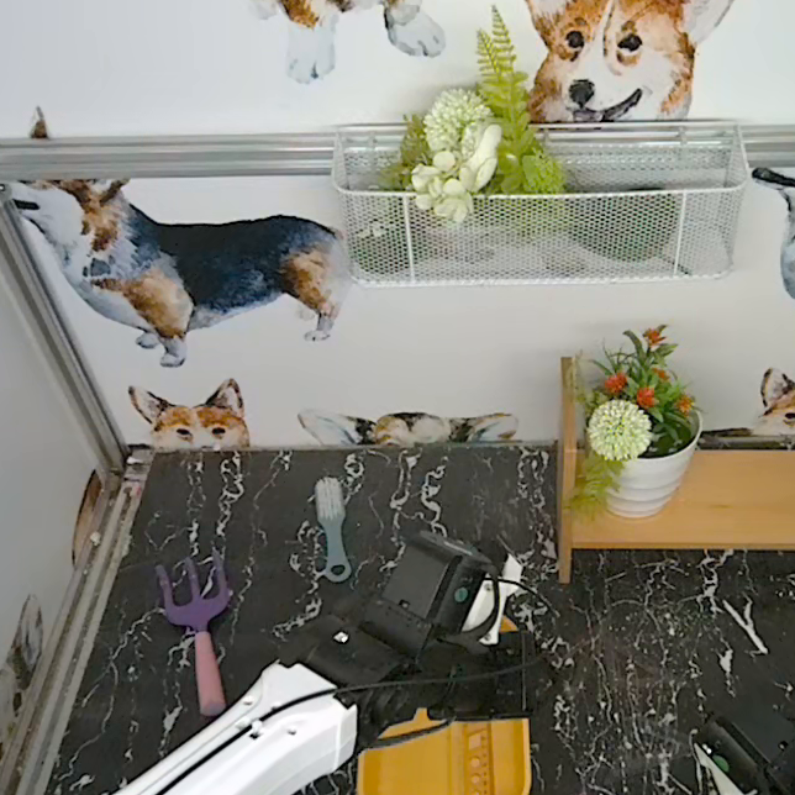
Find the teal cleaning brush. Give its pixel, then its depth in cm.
(330, 495), 117.9 cm
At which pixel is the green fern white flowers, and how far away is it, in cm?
(468, 146), 80.3 cm
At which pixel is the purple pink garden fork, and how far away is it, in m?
(199, 605), 1.081 m
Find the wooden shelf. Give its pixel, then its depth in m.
(733, 499), 1.079 m
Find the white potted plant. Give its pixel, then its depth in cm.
(649, 482), 98.8 cm
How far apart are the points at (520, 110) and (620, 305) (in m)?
0.35
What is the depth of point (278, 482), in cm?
121.0
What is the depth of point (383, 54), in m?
0.89
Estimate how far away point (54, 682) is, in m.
1.06
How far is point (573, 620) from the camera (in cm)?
106.7
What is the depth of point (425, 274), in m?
0.92
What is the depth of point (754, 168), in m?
0.99
